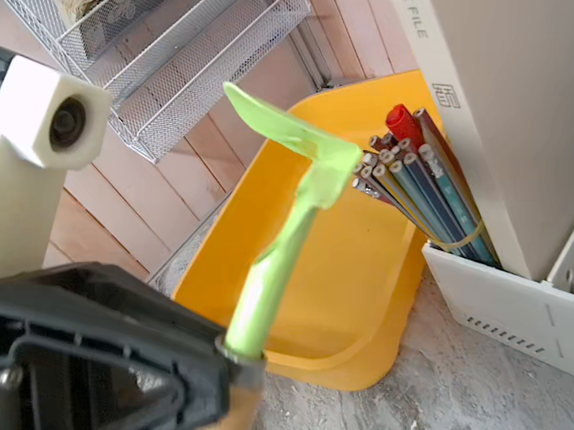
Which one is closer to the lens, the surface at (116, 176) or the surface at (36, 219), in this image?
The surface at (36, 219)
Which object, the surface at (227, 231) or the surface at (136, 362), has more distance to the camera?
The surface at (227, 231)
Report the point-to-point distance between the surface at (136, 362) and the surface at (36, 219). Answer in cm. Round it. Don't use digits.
Seven centimetres
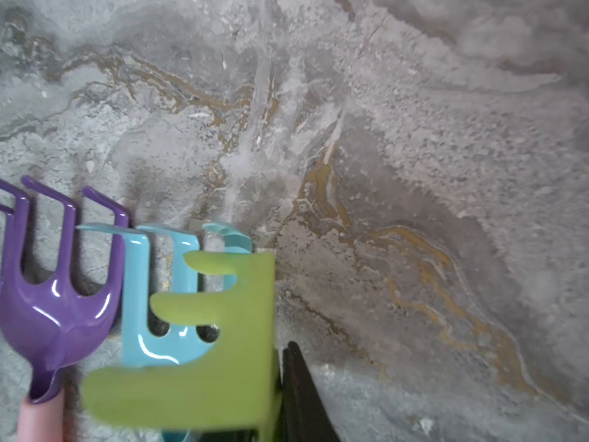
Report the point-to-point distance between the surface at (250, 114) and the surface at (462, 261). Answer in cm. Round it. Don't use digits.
Eleven centimetres
